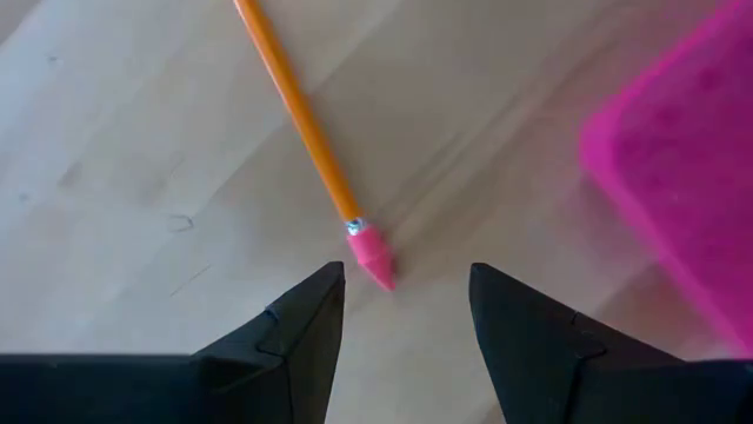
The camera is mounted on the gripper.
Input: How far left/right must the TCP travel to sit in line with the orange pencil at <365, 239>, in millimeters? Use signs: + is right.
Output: -15
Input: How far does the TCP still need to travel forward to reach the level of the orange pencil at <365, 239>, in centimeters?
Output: 3.4
